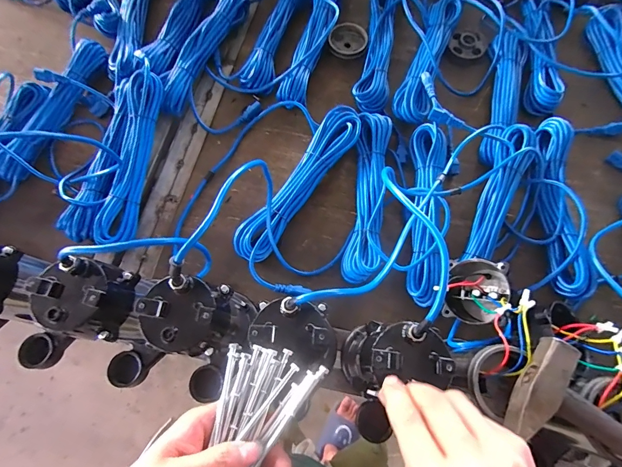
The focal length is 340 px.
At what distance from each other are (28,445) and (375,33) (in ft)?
6.046

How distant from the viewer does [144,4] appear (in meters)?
0.847

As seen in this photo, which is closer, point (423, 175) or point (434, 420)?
point (434, 420)

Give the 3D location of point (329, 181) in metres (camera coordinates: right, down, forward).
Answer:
(0.037, -0.105, 0.701)

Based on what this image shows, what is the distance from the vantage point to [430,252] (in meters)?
0.583

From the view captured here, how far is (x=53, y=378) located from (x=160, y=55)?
129.8 cm

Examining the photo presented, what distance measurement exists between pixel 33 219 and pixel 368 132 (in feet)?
2.240

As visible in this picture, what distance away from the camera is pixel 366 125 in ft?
2.263

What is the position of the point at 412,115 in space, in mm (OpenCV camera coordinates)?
(210, -244, 715)

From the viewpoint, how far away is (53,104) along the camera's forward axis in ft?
2.370

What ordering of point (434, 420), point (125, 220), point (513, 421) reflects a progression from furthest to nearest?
point (125, 220) → point (513, 421) → point (434, 420)

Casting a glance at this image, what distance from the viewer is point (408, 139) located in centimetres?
71.6

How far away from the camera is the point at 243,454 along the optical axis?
0.860 feet

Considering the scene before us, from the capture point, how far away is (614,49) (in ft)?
2.504

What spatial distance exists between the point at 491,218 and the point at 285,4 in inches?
26.40

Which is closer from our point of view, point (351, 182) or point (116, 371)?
point (116, 371)

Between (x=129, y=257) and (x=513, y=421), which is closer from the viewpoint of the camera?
(x=513, y=421)

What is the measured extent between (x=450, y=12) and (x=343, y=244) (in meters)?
0.616

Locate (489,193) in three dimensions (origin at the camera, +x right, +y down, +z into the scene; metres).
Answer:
(0.326, -0.072, 0.630)

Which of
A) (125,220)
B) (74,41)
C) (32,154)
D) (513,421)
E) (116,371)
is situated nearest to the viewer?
(513,421)

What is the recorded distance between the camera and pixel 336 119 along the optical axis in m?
0.680

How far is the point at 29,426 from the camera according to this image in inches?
51.76

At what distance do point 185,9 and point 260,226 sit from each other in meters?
0.607
